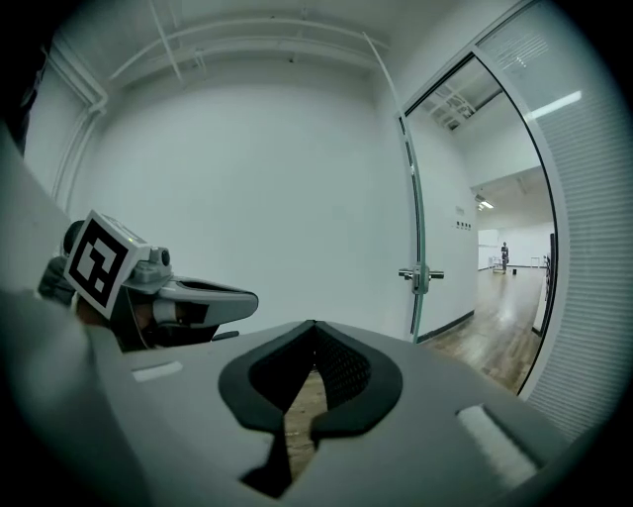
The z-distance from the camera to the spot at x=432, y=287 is 1.193 meters.
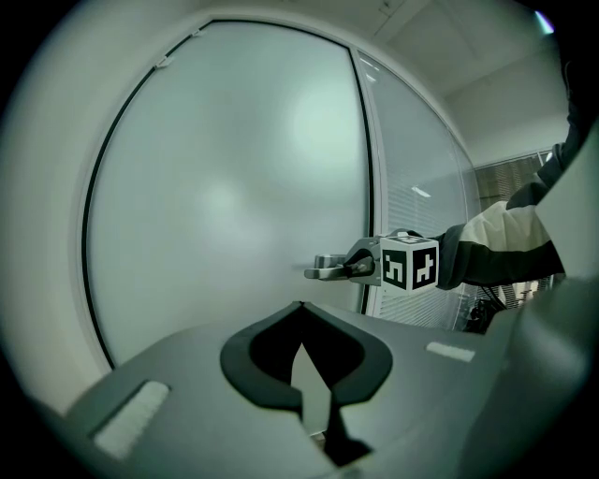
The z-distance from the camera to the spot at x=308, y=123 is 0.347 meters.
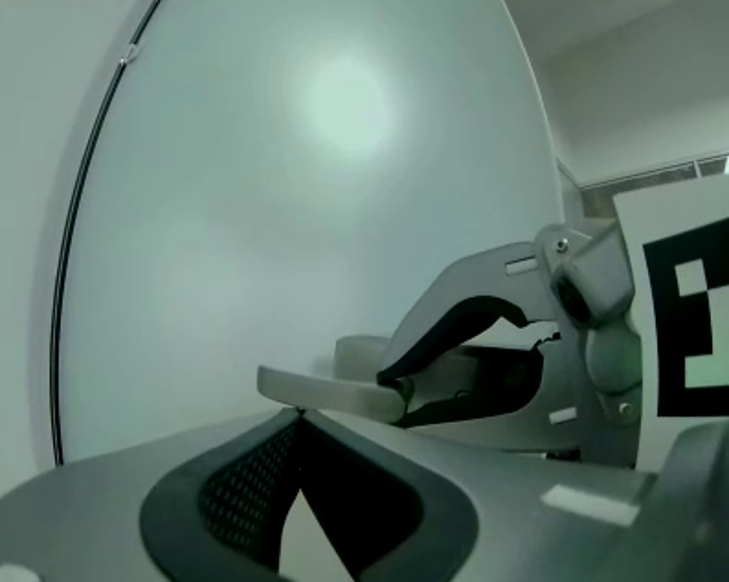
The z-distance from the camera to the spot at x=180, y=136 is 0.551 meters.
